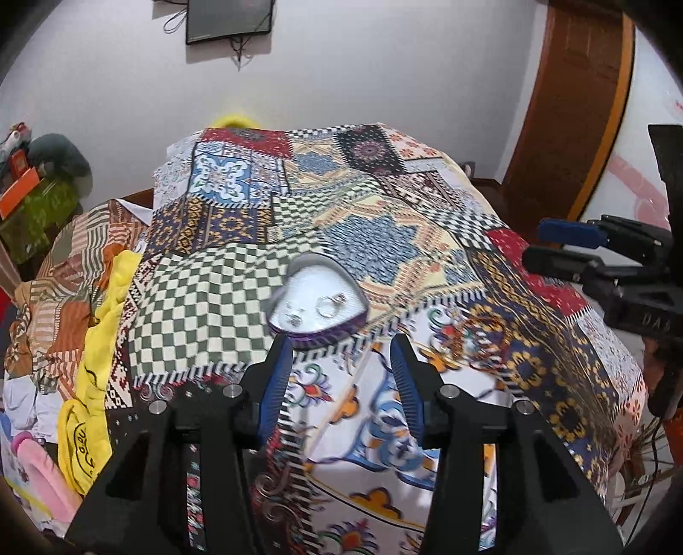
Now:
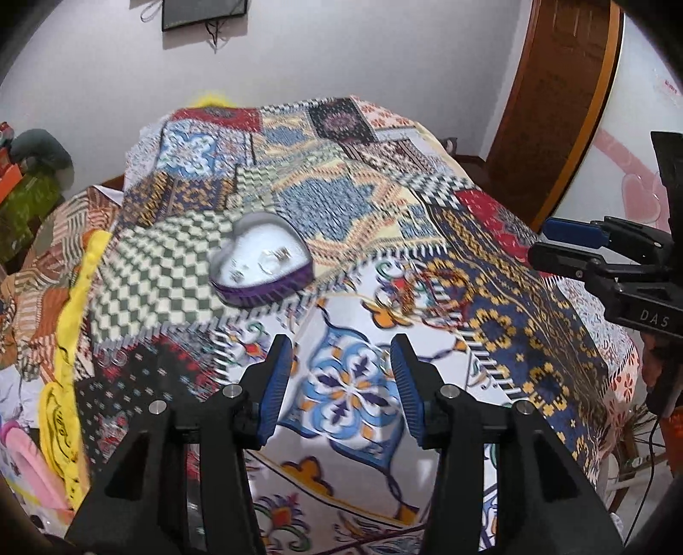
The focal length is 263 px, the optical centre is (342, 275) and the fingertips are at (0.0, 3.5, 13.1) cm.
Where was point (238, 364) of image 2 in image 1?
[299, 404]
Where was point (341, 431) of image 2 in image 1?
[406, 464]
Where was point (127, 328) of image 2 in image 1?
[173, 364]
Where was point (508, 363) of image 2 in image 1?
[538, 399]
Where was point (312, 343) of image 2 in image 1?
[372, 387]
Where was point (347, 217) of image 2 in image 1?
[393, 260]
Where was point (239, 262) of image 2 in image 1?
[294, 304]
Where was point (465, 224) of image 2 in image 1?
[497, 266]
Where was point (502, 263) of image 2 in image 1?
[531, 305]
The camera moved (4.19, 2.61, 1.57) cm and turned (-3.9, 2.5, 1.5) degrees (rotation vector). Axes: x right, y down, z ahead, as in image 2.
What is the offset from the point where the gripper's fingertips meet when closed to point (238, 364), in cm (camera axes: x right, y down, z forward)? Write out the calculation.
In image 1: (299, 404)
Lens distortion: too large to triangulate
Depth by eye ≈ 19.4 cm
Right of the camera ≈ -8.4 cm
Down from the camera ≈ 7.3 cm
Offset = (right, down, depth) − fingertips = (-8.4, 7.3, 19.4) − (0.0, 3.5, 13.1) = (-8.4, 3.8, 6.3) cm
Between the fingers? no
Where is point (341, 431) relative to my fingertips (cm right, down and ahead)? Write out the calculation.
In image 1: (406, 464)
Lens distortion: too large to triangulate
Depth by eye ≈ 13.9 cm
Right of the camera ≈ 0.0 cm
Down from the camera ≈ 9.5 cm
Offset = (right, down, depth) − fingertips = (0.0, 9.5, 13.9) − (0.0, 3.5, 13.1) = (0.0, 6.0, 0.8) cm
Between the fingers? no
